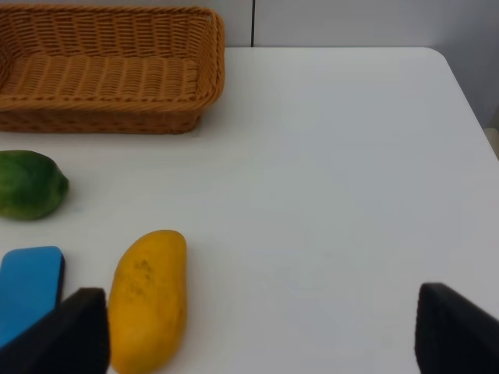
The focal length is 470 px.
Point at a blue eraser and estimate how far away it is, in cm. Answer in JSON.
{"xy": [26, 288], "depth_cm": 39.1}
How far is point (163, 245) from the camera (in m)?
0.388
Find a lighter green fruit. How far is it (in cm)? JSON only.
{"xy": [30, 184], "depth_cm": 42.1}
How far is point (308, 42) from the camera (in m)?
0.658
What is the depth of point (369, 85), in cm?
61.3
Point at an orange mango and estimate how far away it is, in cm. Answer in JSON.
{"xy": [148, 300], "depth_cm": 34.9}
